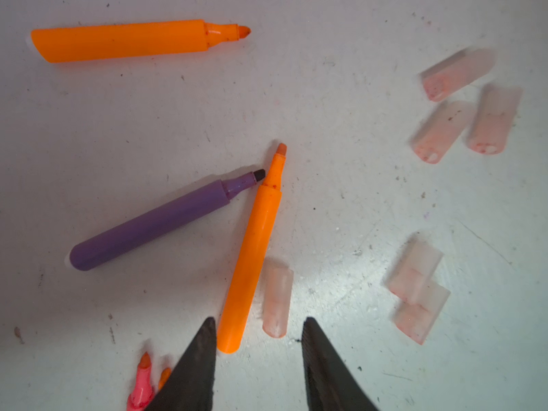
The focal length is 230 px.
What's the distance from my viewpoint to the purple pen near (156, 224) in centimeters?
about 12.9 centimetres
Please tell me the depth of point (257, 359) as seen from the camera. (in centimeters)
about 14.9 centimetres
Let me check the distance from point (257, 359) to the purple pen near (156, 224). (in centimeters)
about 10.2 centimetres
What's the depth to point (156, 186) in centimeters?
about 13.8 centimetres
